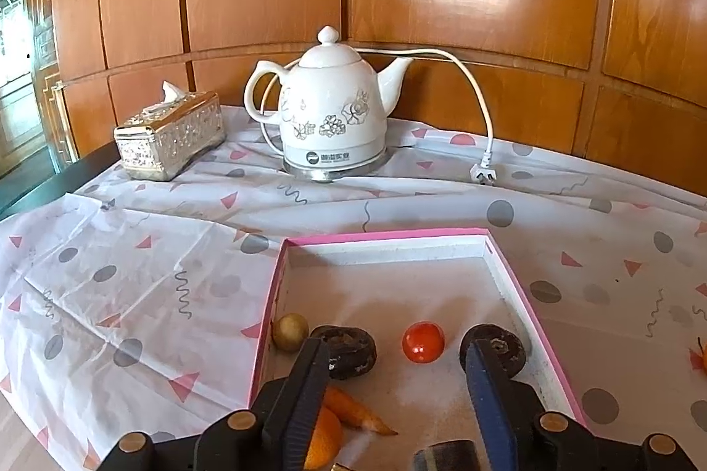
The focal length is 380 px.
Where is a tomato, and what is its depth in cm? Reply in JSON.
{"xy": [424, 343], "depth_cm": 24.4}
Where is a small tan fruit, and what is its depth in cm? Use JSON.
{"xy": [290, 329], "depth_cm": 24.9}
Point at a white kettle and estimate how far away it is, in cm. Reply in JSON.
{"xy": [335, 103], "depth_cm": 43.5}
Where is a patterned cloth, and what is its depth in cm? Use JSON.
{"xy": [119, 298], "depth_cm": 29.6}
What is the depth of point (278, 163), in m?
0.53
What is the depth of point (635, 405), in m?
0.22
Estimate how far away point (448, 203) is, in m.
0.40
